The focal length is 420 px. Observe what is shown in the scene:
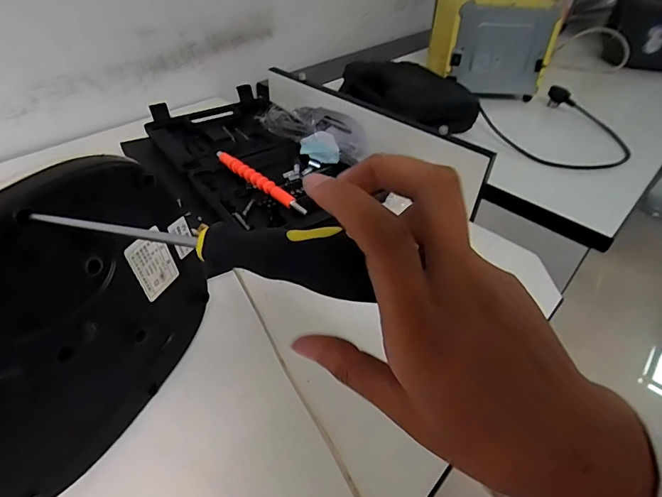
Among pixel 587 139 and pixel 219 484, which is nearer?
pixel 219 484

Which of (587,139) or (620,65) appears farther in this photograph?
(620,65)

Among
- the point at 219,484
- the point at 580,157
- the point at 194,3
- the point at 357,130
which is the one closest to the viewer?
the point at 219,484

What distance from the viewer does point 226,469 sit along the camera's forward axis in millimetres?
306

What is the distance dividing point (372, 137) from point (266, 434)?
16.23 inches

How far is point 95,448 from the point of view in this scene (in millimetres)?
288

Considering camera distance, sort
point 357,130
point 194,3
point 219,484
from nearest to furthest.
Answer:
point 219,484, point 357,130, point 194,3

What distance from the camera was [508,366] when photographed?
0.15 m

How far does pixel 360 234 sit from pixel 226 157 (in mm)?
442

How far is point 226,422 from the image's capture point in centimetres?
32.2

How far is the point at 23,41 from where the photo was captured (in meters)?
0.57

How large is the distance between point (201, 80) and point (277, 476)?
0.72 meters

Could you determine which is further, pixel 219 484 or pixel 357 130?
pixel 357 130

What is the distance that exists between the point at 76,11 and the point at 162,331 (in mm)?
532

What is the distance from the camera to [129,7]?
63.9cm

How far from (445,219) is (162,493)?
29.1 cm

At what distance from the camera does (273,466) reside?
0.30 meters

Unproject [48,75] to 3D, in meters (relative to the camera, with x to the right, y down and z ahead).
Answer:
(-0.408, -0.250, 0.604)

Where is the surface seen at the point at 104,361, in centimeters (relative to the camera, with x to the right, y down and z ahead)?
(-15.5, 7.7, 28.5)

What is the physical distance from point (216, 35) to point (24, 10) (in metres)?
0.29

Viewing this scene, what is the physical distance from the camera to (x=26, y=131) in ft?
2.01

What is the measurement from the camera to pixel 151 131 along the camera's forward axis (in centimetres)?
62.3

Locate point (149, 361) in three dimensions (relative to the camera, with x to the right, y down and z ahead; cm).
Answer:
(-14.1, 8.8, 32.5)
